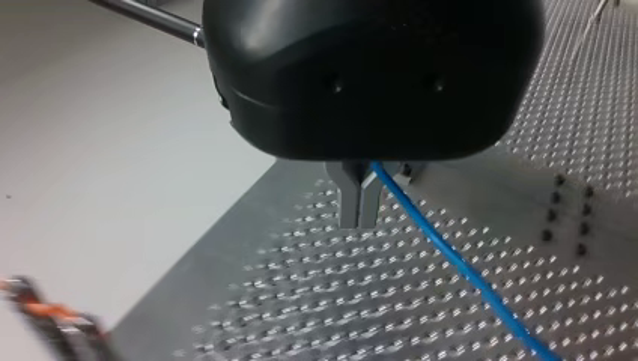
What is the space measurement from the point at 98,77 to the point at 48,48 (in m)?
0.103

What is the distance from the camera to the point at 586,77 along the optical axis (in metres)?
0.651

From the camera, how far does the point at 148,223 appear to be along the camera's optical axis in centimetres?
38.6

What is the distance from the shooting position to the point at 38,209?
15.09 inches

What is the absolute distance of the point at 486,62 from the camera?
2.98 inches

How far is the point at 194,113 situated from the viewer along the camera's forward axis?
513 millimetres

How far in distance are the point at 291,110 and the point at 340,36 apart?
16 mm

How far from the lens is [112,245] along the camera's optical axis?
36.5 centimetres

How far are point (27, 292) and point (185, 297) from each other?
190mm

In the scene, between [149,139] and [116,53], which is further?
[116,53]

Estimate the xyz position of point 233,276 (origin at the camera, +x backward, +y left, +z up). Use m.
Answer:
(-0.350, 0.069, -0.062)

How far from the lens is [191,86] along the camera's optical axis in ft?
1.825

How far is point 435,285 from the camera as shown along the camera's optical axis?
1.198 feet

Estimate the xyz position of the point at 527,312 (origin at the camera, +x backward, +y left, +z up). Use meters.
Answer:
(-0.360, -0.159, -0.092)

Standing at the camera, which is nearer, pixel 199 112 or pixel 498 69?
pixel 498 69

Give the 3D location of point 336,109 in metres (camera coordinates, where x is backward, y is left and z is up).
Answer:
(-0.080, -0.002, 0.015)

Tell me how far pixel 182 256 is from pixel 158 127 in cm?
18.7

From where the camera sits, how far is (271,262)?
14.29 inches

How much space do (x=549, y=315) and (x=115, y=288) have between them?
33.2 cm

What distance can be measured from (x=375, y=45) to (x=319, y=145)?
22mm

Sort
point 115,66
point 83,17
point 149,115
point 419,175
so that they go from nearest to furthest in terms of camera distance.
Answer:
point 419,175 < point 149,115 < point 115,66 < point 83,17

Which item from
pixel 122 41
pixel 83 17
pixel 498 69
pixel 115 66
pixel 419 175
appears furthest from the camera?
pixel 83 17

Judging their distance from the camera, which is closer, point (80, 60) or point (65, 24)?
point (80, 60)
